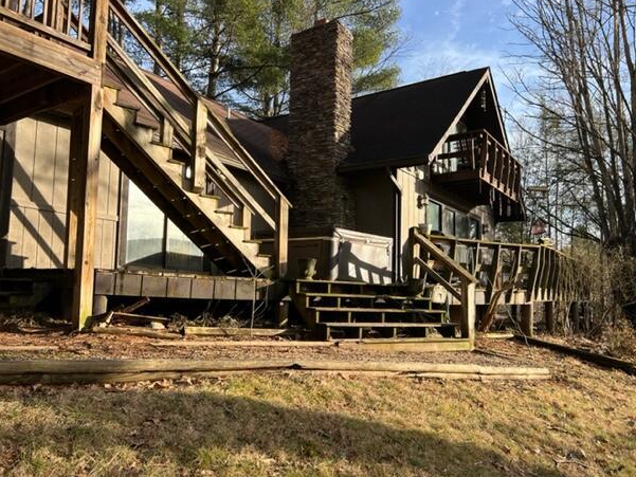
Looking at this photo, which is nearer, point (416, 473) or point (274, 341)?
point (416, 473)

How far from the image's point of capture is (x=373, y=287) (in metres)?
9.03

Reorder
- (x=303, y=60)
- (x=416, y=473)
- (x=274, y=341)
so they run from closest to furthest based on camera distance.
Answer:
(x=416, y=473) → (x=274, y=341) → (x=303, y=60)

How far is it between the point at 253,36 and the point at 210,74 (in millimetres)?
2333

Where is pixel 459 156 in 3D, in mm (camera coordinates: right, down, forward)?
(3504, -2039, 14012)

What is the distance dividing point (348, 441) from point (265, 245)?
6015mm

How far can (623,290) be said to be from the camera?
13.8 m

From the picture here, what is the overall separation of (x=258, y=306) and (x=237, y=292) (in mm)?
495

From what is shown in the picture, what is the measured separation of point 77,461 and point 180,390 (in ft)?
4.15

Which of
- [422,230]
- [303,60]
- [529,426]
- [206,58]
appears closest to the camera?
[529,426]

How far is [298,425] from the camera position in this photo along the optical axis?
164 inches

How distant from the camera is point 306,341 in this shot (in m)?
7.14

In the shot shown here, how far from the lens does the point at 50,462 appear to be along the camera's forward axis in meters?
2.98

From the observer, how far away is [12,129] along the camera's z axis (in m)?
7.93

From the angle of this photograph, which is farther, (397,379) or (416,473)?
(397,379)

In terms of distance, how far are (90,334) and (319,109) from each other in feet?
26.7

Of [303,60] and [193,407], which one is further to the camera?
[303,60]

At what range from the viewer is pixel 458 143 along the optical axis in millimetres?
15896

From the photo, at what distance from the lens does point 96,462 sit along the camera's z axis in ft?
10.1

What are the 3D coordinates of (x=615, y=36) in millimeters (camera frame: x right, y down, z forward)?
(8644, -5875, 16477)

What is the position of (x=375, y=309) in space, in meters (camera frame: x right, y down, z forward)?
(0.85, 1.05, 8.39)

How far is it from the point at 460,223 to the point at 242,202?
389 inches

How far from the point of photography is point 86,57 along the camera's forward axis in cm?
621
